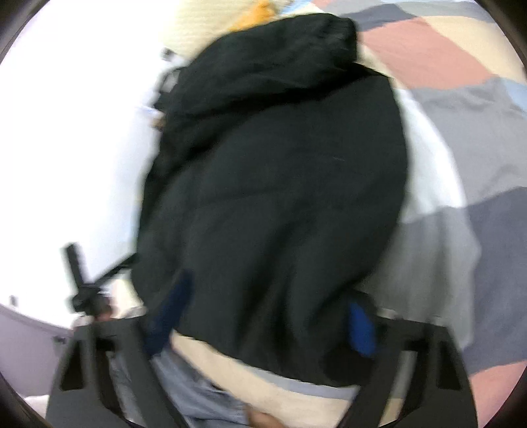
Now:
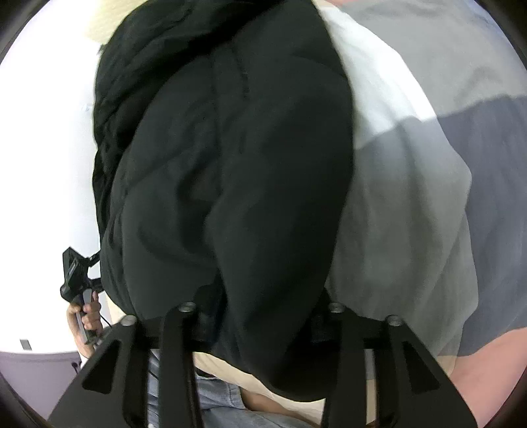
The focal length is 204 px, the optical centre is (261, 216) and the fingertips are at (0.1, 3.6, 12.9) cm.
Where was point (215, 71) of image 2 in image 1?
[308, 126]
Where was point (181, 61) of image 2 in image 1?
[268, 102]
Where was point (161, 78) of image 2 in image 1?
[244, 110]
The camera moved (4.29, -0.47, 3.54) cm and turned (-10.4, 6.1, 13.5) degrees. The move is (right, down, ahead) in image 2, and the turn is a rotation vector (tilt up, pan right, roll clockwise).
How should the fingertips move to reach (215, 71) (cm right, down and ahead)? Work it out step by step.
Same point in image 1: (308, 126)
Lens distortion: too large to triangulate
Depth by eye ≈ 14.6 cm
Right of the camera ≈ -4.2 cm
Down from the camera ≈ -13.2 cm
Offset = (right, down, depth) − fingertips = (-4.2, -13.2, 14.6) − (0.1, 3.6, 12.9) = (-4.3, -16.8, 1.7) cm
Between the fingers? no
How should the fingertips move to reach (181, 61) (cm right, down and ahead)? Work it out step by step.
Same point in image 1: (268, 102)
Lens distortion: too large to triangulate
Depth by eye ≈ 18.1 cm
Right of the camera ≈ -9.9 cm
Down from the camera ≈ -19.1 cm
Offset = (right, down, depth) − fingertips = (-9.9, -19.1, 18.1) − (0.1, 3.6, 12.9) = (-10.0, -22.7, 5.2) cm
Between the fingers? no
